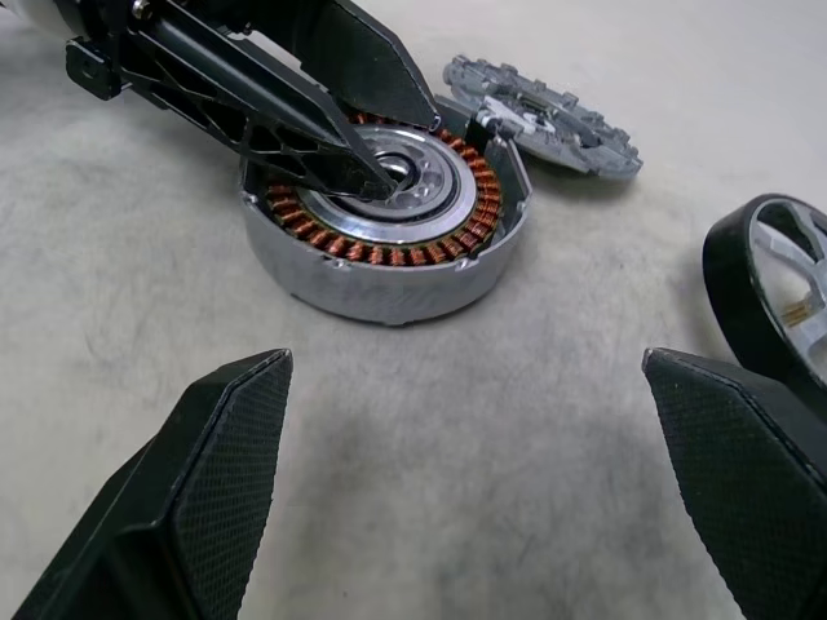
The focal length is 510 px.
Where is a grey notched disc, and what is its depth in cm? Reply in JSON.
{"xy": [547, 123], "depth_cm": 21.0}
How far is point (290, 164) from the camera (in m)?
0.145
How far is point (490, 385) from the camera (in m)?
0.149
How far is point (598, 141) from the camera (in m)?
0.210
